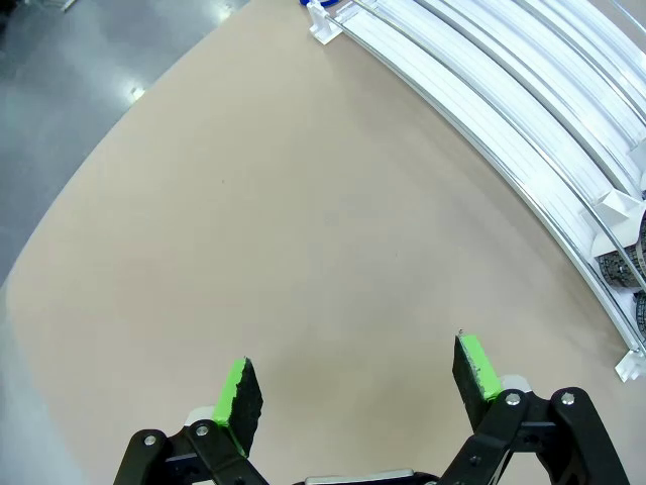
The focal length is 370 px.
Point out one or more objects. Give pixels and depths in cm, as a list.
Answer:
- white rack (525, 112): 22.7 cm

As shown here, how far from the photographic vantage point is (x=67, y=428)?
11.53 inches

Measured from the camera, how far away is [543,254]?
220 mm

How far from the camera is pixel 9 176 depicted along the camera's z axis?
161.7cm

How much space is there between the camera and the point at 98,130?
1.456 meters

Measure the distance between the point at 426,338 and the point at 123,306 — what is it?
0.250 metres

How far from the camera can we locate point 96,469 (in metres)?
0.280

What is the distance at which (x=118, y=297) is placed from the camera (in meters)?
0.288

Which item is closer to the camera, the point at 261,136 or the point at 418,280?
the point at 418,280

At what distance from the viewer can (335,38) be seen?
27.0 cm

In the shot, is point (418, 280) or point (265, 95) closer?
point (418, 280)

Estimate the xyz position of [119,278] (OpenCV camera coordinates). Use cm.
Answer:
(-17.9, 2.8, 28.9)

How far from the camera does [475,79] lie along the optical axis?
237mm

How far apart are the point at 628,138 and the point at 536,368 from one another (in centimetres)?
19.4

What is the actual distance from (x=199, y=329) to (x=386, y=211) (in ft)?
0.543

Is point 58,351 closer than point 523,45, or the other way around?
point 523,45

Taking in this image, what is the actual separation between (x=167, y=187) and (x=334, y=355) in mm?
192

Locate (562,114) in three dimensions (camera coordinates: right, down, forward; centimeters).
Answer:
(18.1, -10.0, 22.0)
